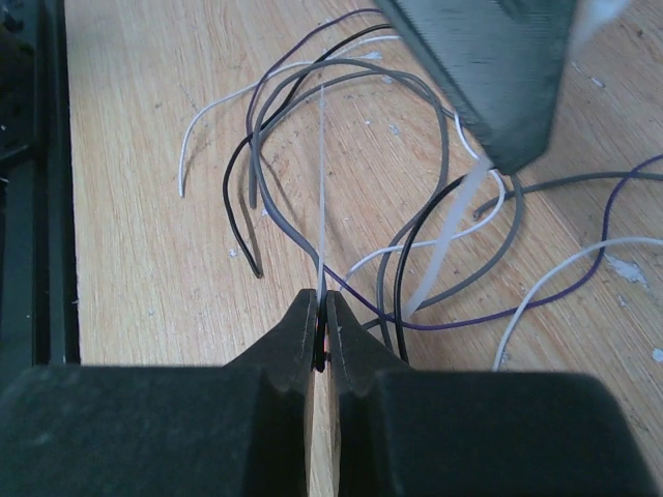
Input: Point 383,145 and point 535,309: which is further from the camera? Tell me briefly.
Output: Farther: point 383,145
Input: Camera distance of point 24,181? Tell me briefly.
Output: 26.3cm, roughly.
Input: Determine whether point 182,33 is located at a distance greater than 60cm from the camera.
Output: no
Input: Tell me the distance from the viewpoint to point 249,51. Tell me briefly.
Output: 28.1cm, roughly.
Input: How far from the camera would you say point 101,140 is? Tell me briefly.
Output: Close to 27.1cm.
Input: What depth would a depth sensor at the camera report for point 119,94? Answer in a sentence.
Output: Point 119,94 sits about 28.9cm away.
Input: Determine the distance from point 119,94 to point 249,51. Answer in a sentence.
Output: They're about 9.9cm apart.
